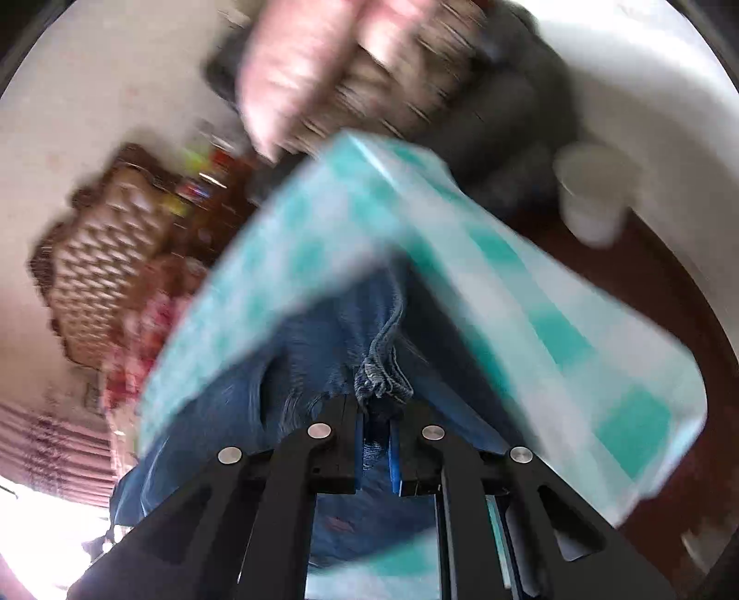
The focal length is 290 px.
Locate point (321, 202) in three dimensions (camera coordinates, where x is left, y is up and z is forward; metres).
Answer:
(0.069, 0.144, 0.367)

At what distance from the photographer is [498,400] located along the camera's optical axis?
165 mm

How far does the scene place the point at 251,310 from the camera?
1.274 feet

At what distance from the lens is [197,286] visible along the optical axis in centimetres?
103.1

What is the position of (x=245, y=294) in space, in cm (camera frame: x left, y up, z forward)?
(19.8, 2.1, 41.5)

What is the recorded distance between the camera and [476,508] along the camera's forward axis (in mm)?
50

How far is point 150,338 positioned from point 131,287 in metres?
0.764

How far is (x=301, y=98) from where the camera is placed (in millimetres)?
437

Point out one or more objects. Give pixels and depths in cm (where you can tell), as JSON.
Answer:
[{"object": "pants", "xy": [384, 374]}, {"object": "checked cloth", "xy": [531, 295], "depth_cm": 23.1}, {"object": "white cup", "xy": [594, 193], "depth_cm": 56.4}]

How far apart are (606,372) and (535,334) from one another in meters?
0.072

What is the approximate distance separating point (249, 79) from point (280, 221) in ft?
1.433

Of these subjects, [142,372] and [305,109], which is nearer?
[305,109]

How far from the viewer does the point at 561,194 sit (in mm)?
693

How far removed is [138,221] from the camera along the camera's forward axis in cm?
107.0

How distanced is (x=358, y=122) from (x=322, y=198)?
28.9 cm

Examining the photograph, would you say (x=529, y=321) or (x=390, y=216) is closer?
(x=529, y=321)

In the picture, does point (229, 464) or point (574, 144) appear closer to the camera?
point (229, 464)

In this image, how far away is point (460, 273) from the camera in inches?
8.45
